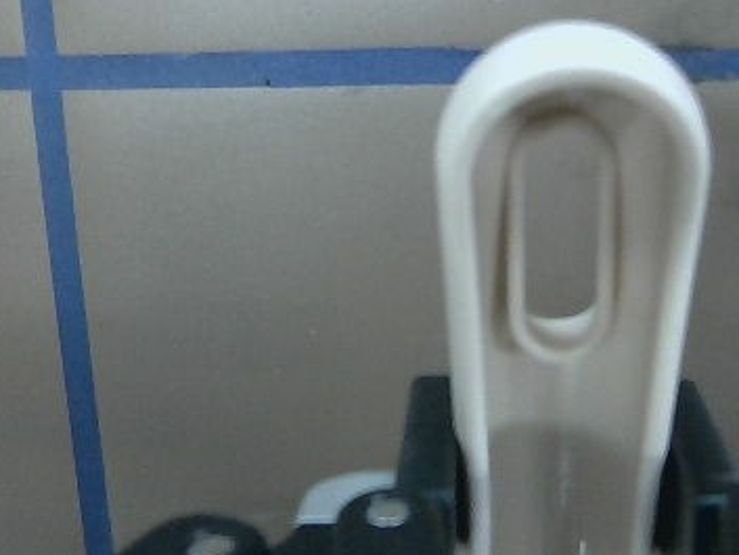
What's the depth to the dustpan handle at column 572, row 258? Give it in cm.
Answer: 25.4 centimetres.
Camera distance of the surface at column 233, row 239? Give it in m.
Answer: 0.282 metres.
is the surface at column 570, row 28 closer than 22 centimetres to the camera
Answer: Yes.
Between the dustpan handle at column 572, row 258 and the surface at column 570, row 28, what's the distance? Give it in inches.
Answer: 5.6 inches.
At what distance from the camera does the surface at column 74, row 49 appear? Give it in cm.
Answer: 28.4 centimetres.
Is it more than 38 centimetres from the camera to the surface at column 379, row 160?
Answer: No.
